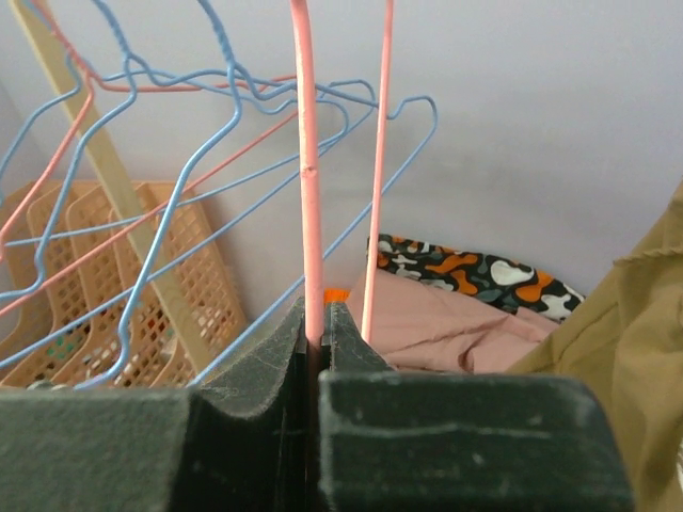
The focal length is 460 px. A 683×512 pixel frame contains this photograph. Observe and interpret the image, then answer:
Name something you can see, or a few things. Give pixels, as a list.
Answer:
- light-blue hangers (208,146)
- pink hanger (308,161)

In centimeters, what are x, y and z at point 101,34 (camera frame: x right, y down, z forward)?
(-31.0, -28.7, 59.2)

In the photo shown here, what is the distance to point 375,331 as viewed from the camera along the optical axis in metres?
0.557

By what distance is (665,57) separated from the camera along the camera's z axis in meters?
0.387

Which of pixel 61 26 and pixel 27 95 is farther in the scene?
pixel 27 95

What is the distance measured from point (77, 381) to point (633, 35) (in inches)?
32.93

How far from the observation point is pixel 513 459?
0.030m

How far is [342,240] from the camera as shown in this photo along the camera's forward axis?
638 mm

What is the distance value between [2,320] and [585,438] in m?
0.905

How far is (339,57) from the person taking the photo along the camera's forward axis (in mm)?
493

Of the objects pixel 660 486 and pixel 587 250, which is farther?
pixel 587 250

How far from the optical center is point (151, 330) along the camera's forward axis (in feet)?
2.355

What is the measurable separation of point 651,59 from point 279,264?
1.732 feet

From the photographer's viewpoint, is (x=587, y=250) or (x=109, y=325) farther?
(x=109, y=325)

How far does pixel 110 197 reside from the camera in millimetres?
460

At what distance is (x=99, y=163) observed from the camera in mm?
438

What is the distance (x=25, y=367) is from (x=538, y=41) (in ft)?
2.689

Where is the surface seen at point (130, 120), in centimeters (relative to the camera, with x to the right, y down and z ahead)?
(-30.5, -19.7, 66.4)
